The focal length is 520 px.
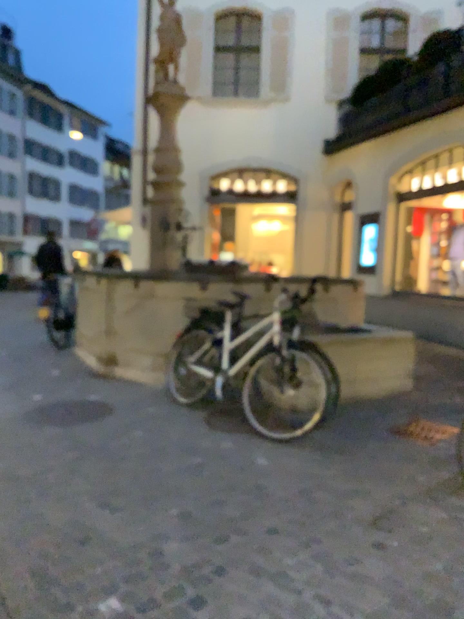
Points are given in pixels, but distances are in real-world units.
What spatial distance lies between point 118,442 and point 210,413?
935mm

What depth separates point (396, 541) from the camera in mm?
2396

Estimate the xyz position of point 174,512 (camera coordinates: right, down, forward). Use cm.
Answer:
(-29, 106, 264)

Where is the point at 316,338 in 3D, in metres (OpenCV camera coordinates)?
(0.76, 0.32, 4.66)

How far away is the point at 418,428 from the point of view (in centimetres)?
386

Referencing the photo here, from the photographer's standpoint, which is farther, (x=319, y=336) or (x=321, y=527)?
(x=319, y=336)

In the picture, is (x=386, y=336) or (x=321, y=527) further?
(x=386, y=336)

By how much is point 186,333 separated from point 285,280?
1.18m

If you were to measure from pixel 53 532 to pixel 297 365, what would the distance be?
201cm

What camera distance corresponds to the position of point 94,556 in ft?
7.48

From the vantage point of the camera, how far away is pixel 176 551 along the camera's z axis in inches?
91.2

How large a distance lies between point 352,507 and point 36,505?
5.39 ft

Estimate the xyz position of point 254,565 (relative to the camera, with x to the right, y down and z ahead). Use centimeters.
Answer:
(10, 111, 221)

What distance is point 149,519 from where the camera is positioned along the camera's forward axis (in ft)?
8.43

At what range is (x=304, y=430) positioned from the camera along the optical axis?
3652mm

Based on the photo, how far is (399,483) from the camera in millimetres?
2994

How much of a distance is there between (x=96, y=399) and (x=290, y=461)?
2.11m

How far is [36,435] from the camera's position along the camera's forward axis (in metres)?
3.73

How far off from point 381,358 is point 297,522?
8.35 feet

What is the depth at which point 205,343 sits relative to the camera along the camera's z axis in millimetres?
4590
